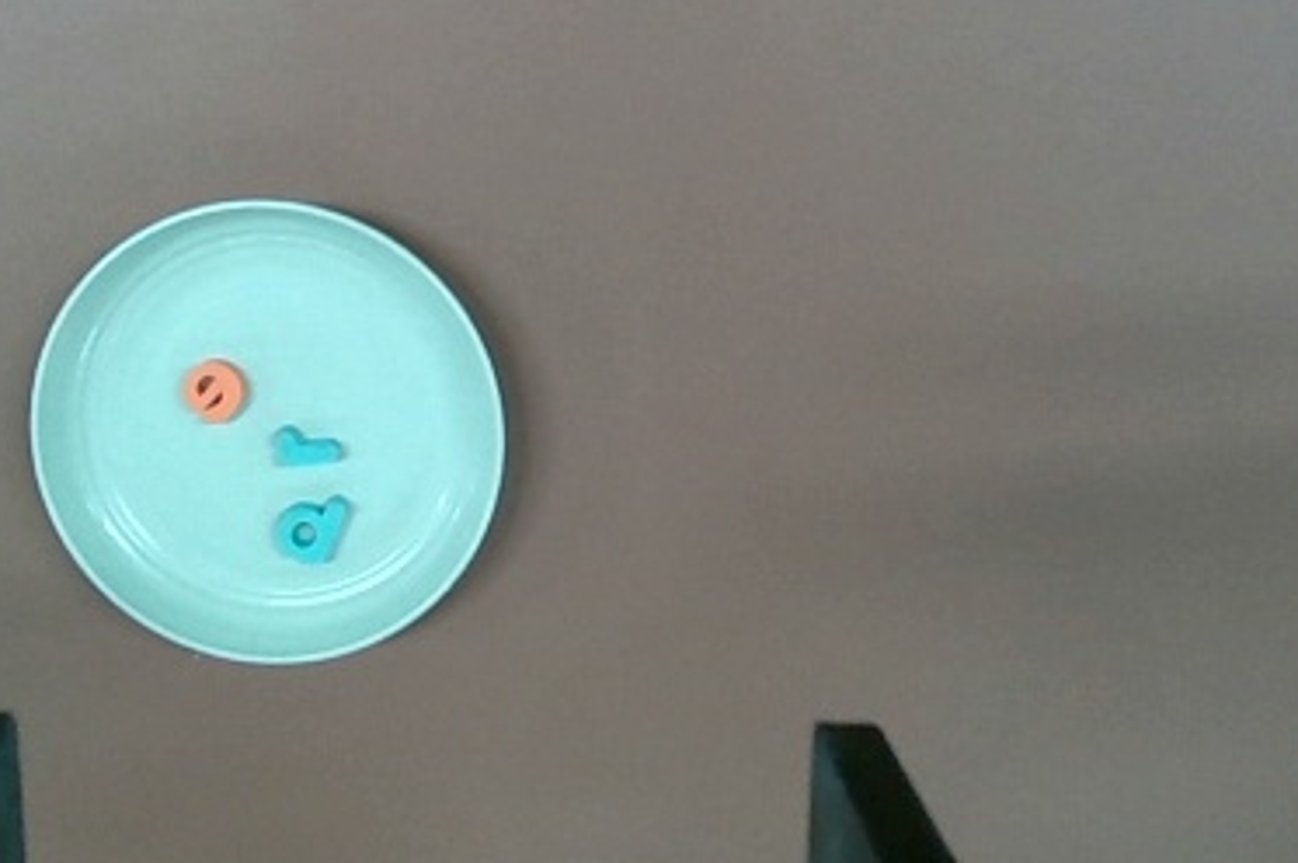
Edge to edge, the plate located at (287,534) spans 19.8 centimeters.
